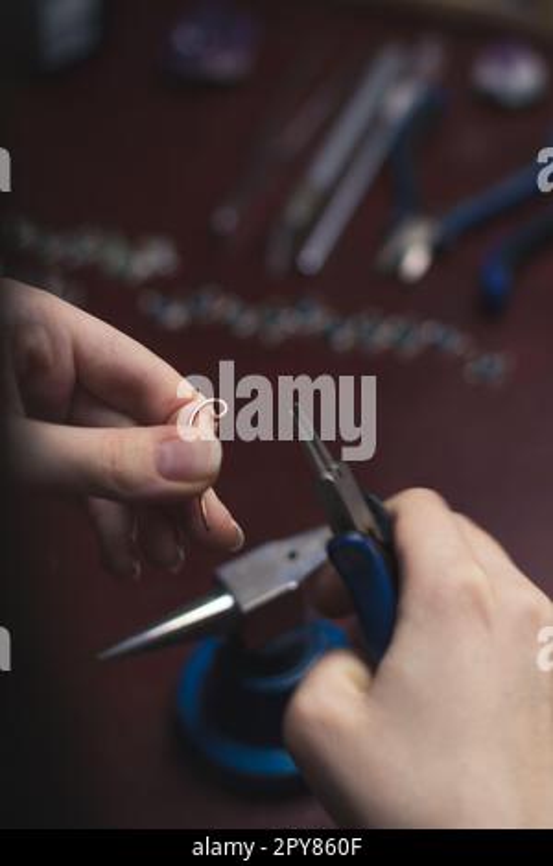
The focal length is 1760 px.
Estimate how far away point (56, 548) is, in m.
0.61
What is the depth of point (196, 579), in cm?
60.6
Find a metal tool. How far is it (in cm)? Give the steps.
Location: (356, 540)
Opposite edges: (297, 406), (388, 645)
Size in pixels = sqrt((388 - 297)**2 + (645 - 406)**2) = 256 px
Actual size ~ 7.4 cm
Depth = focal length * actual size / size in pixels = 1760 * 7.4 / 256 = 50.9 cm
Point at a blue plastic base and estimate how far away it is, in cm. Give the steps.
Location: (249, 702)
Opposite edges: (211, 763), (317, 620)
Size in pixels = sqrt((317 - 211)**2 + (763 - 620)**2) = 178 px
Actual size ~ 5.9 cm
Depth = focal length * actual size / size in pixels = 1760 * 5.9 / 178 = 58.3 cm
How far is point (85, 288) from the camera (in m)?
0.77
